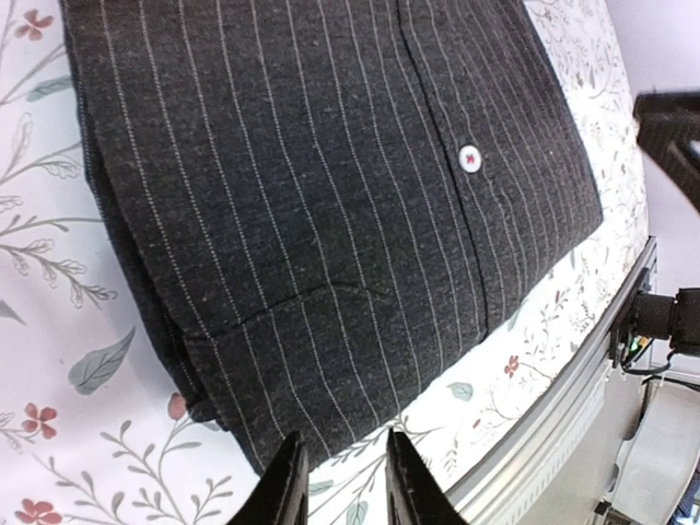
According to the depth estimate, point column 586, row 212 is 20.5 centimetres from the camera.
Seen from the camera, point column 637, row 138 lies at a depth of 12.3 centimetres.
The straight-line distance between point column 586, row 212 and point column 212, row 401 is 23.2 centimetres.
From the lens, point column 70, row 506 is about 9.5 centimetres away.
